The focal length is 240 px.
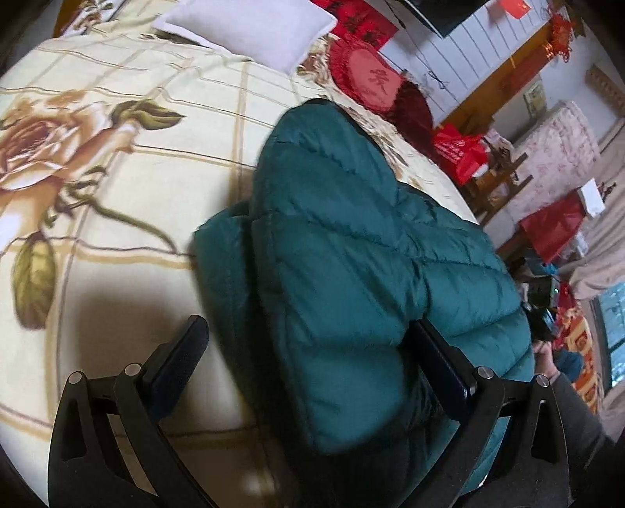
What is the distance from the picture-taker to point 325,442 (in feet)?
0.22

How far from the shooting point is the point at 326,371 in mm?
75

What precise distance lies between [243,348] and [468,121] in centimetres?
175.5

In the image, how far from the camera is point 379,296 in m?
0.10

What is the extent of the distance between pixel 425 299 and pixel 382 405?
56mm

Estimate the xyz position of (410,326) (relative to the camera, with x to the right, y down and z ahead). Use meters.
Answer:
(0.047, 0.033, 0.102)

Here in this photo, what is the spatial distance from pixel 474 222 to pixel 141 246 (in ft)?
3.21

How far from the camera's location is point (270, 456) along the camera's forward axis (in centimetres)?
9.1

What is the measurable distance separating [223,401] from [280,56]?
65.5cm

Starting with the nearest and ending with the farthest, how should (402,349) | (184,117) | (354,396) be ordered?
1. (354,396)
2. (402,349)
3. (184,117)

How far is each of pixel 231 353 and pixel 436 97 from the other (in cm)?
151.4

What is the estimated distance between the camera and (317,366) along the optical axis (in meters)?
0.07

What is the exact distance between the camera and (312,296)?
0.272ft

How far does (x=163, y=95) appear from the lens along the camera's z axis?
182 mm

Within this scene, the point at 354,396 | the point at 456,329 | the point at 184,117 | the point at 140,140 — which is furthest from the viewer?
the point at 184,117

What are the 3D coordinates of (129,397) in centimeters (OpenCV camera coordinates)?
(-5.3, 4.2, 4.7)

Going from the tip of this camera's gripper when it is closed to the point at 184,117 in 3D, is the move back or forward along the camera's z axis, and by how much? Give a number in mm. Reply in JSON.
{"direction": "forward", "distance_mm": 53}

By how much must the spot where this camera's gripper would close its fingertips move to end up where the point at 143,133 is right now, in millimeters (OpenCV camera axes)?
(-139, -138, 17)

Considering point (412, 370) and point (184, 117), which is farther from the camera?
point (184, 117)

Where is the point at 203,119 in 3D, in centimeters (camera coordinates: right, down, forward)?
(-10.6, -13.7, 19.7)

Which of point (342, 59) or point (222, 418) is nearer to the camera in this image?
point (222, 418)

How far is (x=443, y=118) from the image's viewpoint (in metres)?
1.14

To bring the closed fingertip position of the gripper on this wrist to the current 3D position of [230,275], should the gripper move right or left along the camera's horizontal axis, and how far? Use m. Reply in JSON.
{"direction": "left", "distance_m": 0.035}

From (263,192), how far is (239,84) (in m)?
0.31

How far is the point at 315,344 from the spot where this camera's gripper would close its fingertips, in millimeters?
52

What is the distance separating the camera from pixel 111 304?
3.44 inches

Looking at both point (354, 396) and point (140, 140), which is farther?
point (140, 140)
